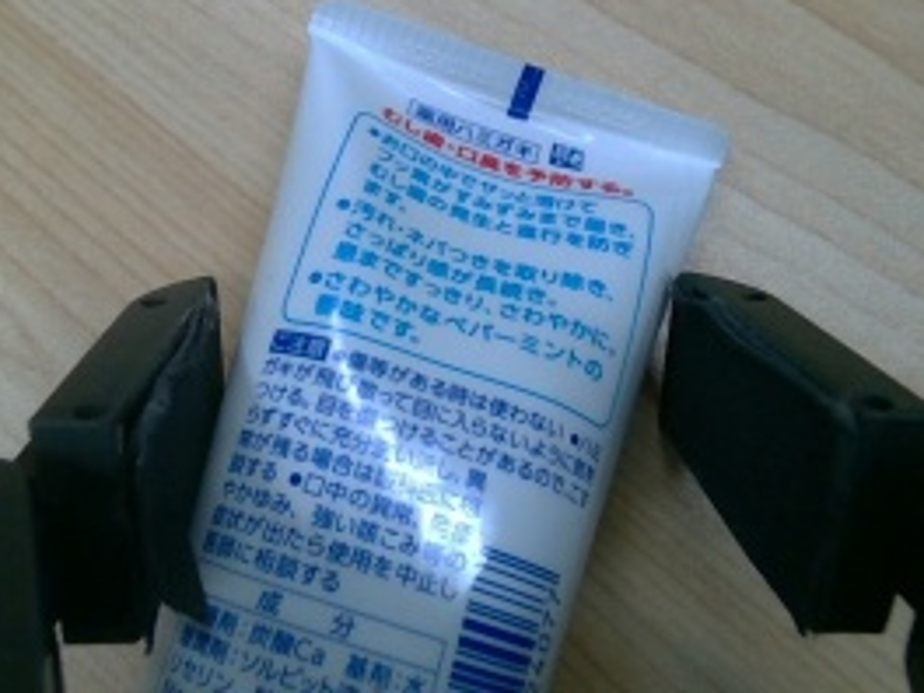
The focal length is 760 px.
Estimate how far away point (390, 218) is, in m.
0.085
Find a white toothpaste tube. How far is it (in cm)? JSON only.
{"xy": [484, 183], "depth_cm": 8.6}
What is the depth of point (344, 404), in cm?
7.9
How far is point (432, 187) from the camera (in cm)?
8.6
